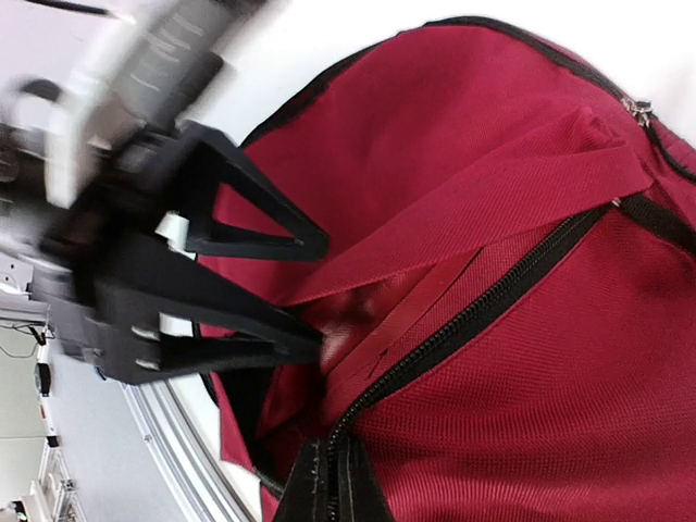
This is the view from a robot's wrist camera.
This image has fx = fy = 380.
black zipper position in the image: (x=489, y=300)
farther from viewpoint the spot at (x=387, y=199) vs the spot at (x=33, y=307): The spot at (x=33, y=307).
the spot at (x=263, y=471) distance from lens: 124 millimeters.
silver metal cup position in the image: Not found.
